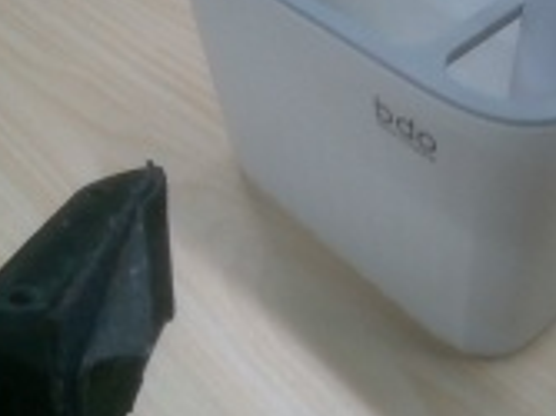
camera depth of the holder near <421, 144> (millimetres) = 170
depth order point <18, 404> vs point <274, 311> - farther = point <274, 311>
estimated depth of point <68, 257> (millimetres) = 76
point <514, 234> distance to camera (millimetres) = 176
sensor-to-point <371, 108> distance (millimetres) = 178
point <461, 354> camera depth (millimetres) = 237
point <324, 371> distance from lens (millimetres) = 240
